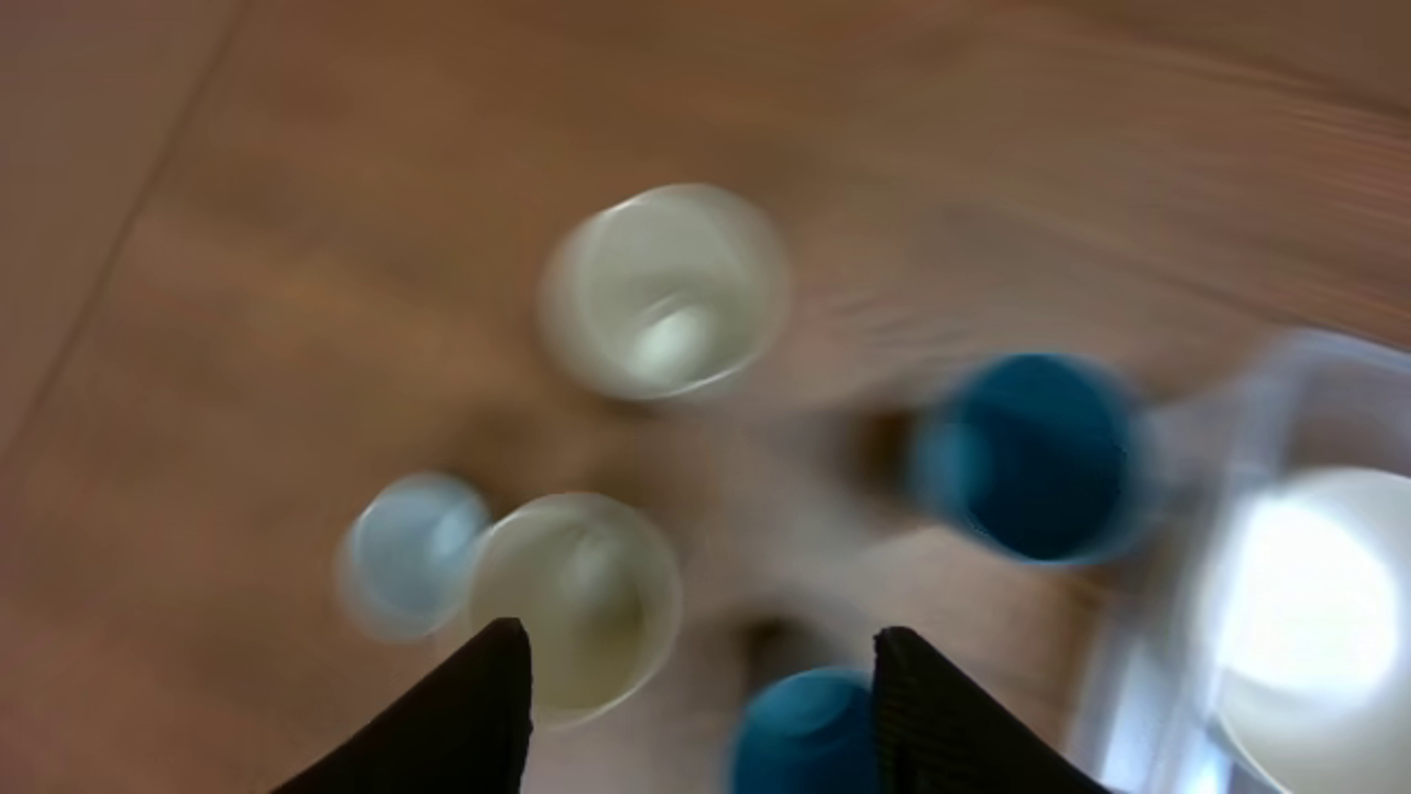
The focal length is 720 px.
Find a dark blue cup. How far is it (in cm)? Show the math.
Position in the image: (1026, 466)
Endpoints: (1023, 558), (1035, 354)
Span in the image = sqrt((1035 - 1023)^2 + (558 - 354)^2) = 204 px
Actual span ≈ 8.7 cm
Distance from the camera = focal length * actual span / span in the image = 720 * 8.7 / 204 = 30.7 cm
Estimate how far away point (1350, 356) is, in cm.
32.8
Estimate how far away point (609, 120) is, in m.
0.506
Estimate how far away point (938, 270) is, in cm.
48.2
